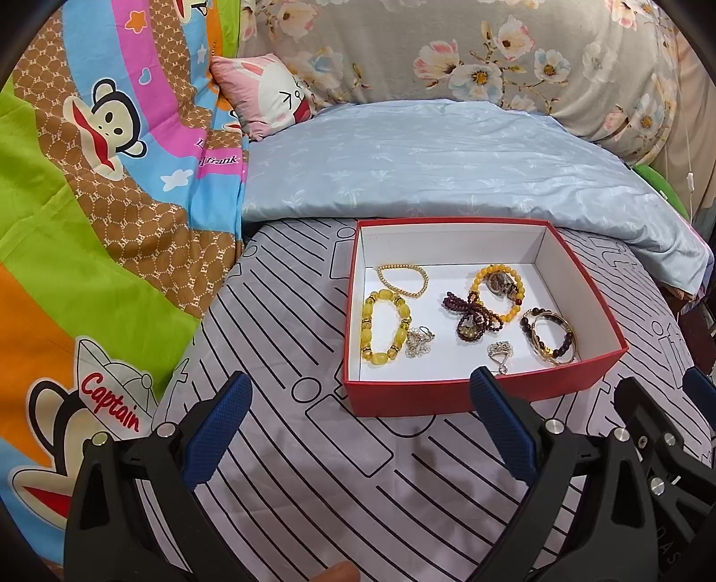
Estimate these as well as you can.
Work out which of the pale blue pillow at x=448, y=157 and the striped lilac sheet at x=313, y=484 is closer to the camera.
striped lilac sheet
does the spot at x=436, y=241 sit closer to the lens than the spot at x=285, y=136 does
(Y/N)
Y
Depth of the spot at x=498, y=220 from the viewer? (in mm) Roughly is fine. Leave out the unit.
271
